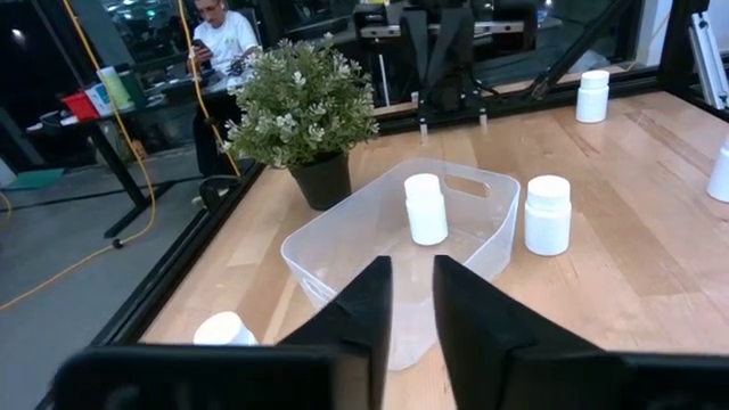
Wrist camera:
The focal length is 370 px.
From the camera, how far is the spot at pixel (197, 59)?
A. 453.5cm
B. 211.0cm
B
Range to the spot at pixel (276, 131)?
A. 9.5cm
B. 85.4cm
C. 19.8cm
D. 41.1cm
D
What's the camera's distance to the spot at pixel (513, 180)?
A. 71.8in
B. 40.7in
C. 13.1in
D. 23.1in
C
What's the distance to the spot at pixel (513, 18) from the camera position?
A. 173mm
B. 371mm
B
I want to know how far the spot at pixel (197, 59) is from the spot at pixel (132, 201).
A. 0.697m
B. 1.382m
B
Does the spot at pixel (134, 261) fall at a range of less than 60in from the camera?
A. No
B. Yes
A
